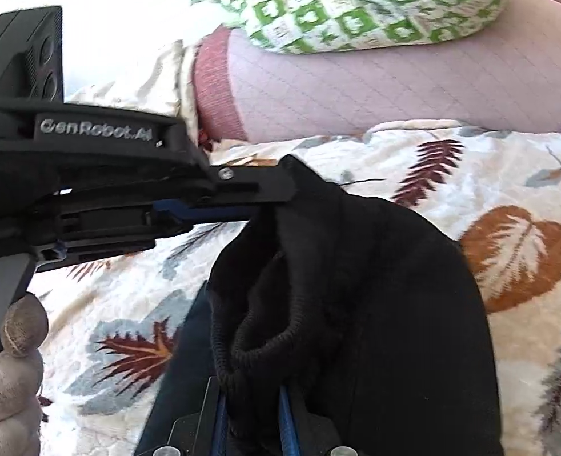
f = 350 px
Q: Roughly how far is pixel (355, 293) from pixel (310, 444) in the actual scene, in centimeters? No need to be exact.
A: About 7 centimeters
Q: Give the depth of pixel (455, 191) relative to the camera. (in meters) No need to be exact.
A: About 0.33 meters
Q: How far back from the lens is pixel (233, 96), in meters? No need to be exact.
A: About 0.54 meters
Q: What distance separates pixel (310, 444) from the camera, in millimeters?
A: About 76 millimeters
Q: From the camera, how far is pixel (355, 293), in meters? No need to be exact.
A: About 0.13 meters
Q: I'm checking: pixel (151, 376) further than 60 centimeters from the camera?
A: No
